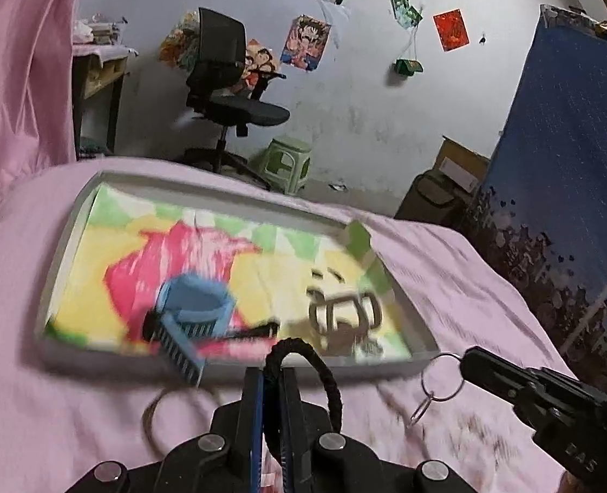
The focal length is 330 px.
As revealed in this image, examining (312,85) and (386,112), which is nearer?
(312,85)

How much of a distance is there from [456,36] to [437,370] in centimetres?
276.1

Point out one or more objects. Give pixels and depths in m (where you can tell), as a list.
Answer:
- office chair (226, 94)
- black braided hair tie (323, 370)
- blue panel (599, 186)
- green stool (285, 165): 1.994 m

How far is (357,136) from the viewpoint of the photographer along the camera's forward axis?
2.326 meters

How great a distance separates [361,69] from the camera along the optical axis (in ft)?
6.694

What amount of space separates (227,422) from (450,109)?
9.645 feet

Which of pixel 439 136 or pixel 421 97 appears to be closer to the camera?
pixel 421 97

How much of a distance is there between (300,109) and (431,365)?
2034mm

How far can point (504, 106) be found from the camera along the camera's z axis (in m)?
2.609

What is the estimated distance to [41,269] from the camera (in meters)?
0.213

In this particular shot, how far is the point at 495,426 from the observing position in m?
0.272

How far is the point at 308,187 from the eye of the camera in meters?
2.244

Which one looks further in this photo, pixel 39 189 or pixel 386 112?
pixel 386 112

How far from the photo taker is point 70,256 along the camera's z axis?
22.6 centimetres

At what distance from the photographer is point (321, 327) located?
0.952ft

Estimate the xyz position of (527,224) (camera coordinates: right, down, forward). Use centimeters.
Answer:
(89.9, -12.0, 112.0)

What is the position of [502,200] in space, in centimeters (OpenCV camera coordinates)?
(85.3, -22.2, 123.8)

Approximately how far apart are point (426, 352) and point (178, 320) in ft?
0.812
